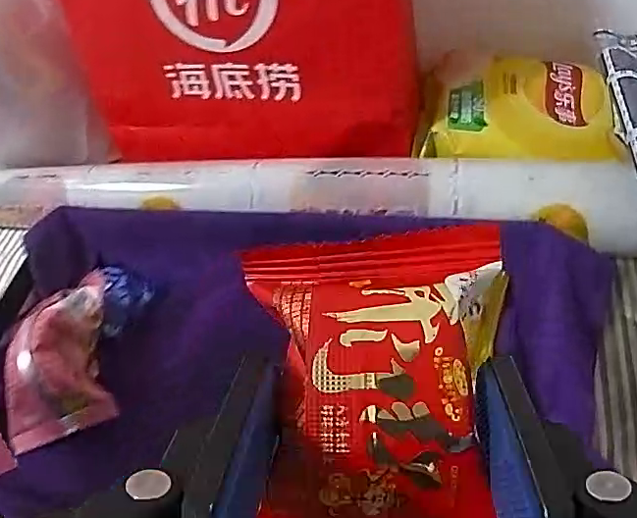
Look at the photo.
Report the depth value at the yellow crisp bag at pixel 514,110.

Its depth is about 0.388 m.

Taking 0.1 m as the threshold, is the spot at pixel 554,339 beyond it from the camera?

Yes.

Estimate the depth separation of the rolled sheet at pixel 269,183 relative to the red snack packet at pixel 377,394.

Roughly 0.258 m.

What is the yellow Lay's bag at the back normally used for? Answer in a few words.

Holding potato chips

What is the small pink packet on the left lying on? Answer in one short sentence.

The pink packet is lying on purple cloth.

depth check: the spot at pixel 55,12 beyond the spot at pixel 79,515?

Yes.

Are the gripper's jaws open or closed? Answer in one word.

Open

